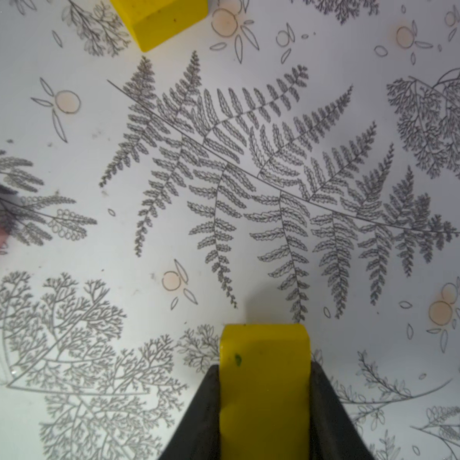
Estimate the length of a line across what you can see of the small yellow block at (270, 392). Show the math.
Real size ≈ 2.7 cm
Opposite edges: (220, 392), (309, 392)
Apparent size = 309 − 220 = 89 px
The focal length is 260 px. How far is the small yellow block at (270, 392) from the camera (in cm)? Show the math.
Depth = focal length × real size / apparent size = 260 × 2.7 / 89 = 7.9 cm
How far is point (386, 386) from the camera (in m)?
0.121
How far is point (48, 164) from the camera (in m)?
0.096
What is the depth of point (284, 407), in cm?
7.8
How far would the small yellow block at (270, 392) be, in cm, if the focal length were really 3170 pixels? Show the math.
Depth = focal length × real size / apparent size = 3170 × 2.7 / 89 = 96.2 cm
